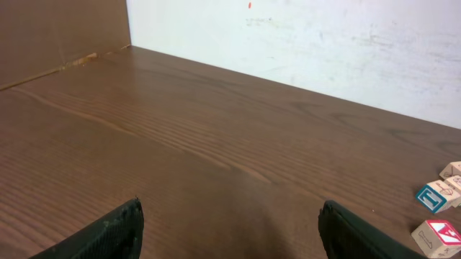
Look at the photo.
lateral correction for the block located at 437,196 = Right.
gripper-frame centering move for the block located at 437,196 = Right 27.5cm, then down 14.5cm.
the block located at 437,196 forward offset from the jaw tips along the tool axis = 16.9cm.
